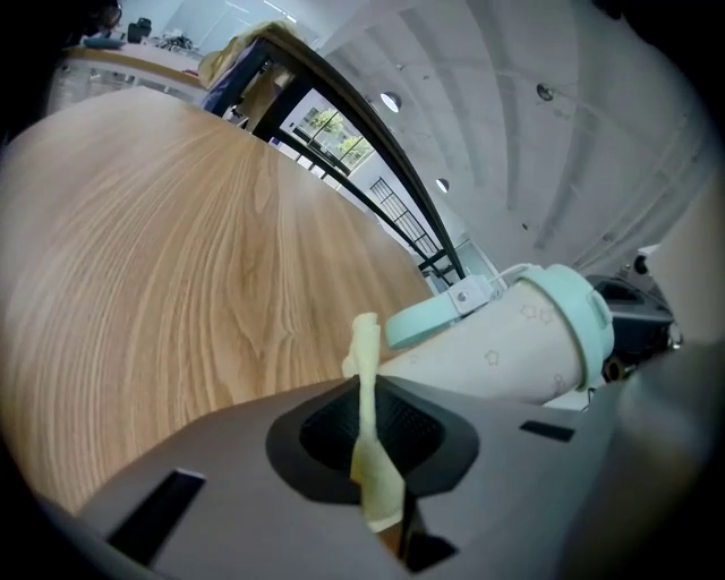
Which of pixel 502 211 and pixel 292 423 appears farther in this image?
pixel 502 211

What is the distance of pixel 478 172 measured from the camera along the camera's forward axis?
3.69 metres

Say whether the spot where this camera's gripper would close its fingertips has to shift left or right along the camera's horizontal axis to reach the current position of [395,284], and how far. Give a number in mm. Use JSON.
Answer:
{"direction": "right", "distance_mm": 77}

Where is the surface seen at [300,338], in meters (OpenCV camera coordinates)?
(-0.051, 0.039, 0.138)

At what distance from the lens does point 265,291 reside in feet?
0.43

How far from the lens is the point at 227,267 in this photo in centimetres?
11.3

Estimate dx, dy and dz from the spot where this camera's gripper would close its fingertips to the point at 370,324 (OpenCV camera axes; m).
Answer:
(-0.001, -0.031, 0.006)

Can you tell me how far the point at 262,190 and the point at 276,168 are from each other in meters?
0.12

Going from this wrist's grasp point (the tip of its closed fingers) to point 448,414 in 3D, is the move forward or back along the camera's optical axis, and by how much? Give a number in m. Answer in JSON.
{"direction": "back", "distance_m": 0.051}

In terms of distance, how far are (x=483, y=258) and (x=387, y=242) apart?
5.85 meters

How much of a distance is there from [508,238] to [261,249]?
243.46 inches

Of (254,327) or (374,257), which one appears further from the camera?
(374,257)

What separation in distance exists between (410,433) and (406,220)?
6740mm

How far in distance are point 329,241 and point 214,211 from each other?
0.547 feet

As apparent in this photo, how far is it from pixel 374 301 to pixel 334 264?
0.09 m

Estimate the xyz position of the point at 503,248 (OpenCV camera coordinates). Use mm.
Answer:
(4371, -1354, 4263)

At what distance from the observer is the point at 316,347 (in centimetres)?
14.5

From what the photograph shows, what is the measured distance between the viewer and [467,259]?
5.14 meters

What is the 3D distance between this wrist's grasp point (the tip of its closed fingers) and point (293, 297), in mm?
97

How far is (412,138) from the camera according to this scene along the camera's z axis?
14.641 ft

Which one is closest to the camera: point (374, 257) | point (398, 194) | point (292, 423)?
point (292, 423)

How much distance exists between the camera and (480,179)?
383.2 cm

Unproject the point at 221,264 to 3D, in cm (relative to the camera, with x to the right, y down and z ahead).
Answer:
(-10.8, -2.2, 11.0)

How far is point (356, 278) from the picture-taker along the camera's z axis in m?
0.27

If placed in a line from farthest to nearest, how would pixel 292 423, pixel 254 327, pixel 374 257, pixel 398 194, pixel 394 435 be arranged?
pixel 398 194
pixel 374 257
pixel 254 327
pixel 394 435
pixel 292 423

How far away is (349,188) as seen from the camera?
2.059 feet

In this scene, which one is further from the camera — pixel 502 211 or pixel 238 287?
pixel 502 211
